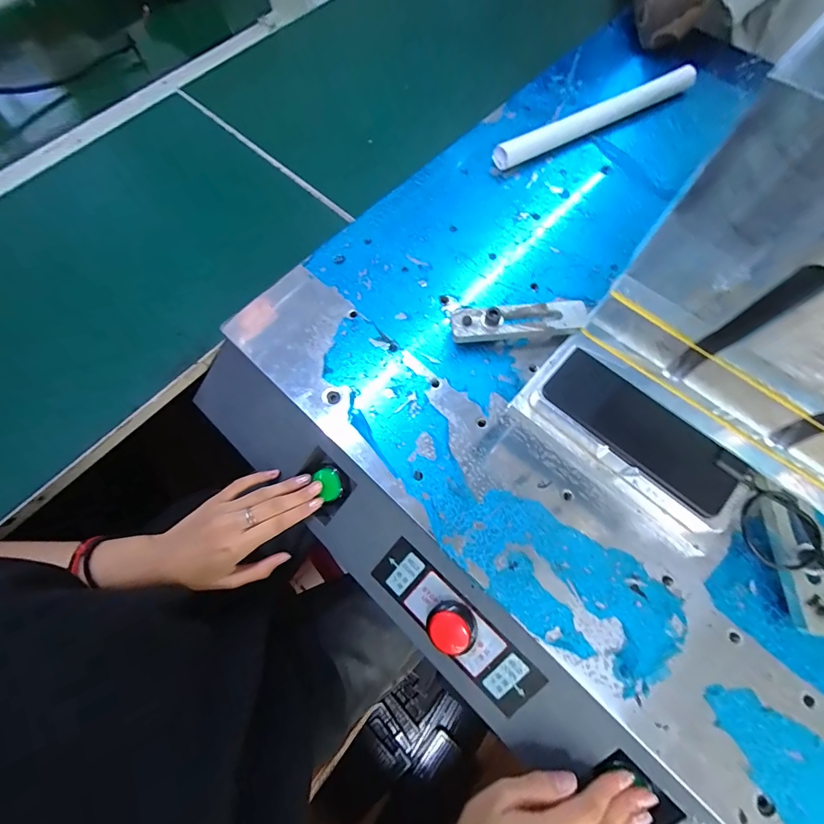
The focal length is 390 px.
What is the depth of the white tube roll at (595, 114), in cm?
49.2
